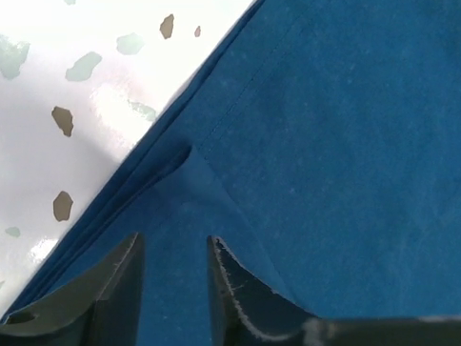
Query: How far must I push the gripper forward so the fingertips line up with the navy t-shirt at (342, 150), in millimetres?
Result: About 74 millimetres.
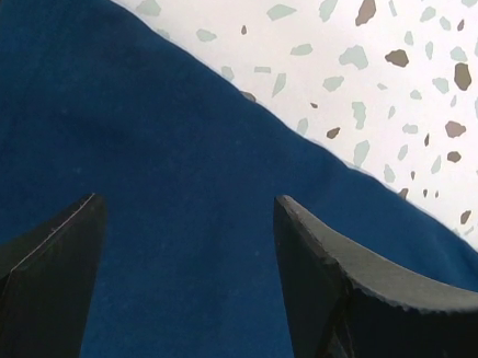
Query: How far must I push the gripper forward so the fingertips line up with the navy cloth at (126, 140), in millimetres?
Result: About 65 millimetres.
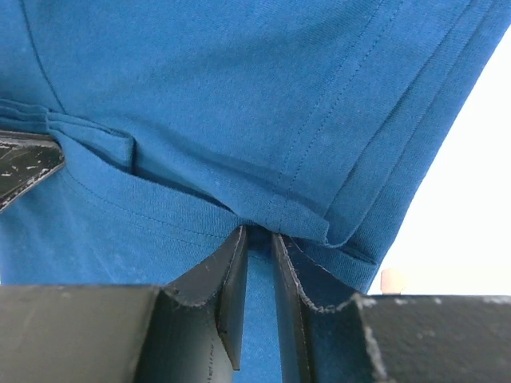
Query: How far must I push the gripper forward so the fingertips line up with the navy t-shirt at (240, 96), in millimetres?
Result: About 33 millimetres.
